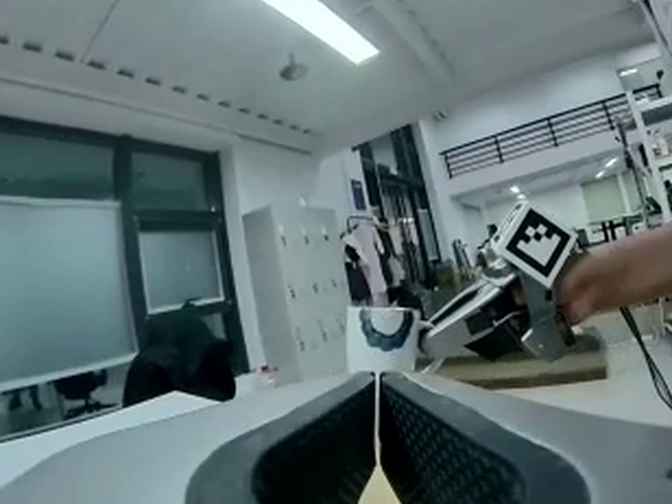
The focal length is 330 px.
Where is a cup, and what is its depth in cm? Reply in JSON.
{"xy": [378, 330], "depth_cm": 31.5}
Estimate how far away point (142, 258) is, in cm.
241.3
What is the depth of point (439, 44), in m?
2.650
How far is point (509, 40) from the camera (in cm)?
268.7
